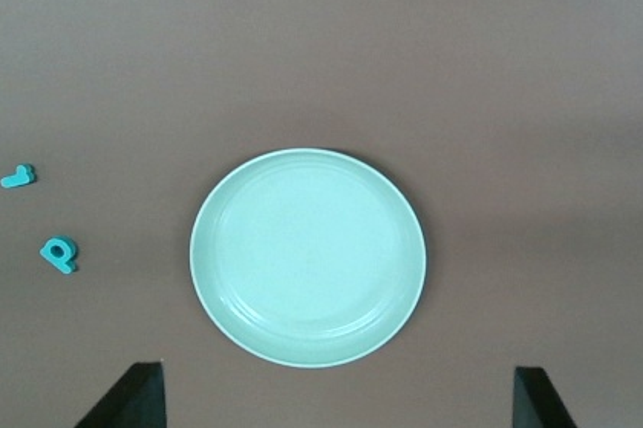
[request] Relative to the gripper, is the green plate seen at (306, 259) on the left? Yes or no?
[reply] Yes
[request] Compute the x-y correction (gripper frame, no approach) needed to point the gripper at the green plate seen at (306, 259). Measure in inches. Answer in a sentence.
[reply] It's 2.1 inches left and 2.5 inches down.
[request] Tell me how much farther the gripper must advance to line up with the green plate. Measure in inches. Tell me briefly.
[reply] Around 13.8 inches to go.
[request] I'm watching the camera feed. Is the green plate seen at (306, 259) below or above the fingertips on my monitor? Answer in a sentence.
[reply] The green plate seen at (306, 259) appears above the fingertips in the image.
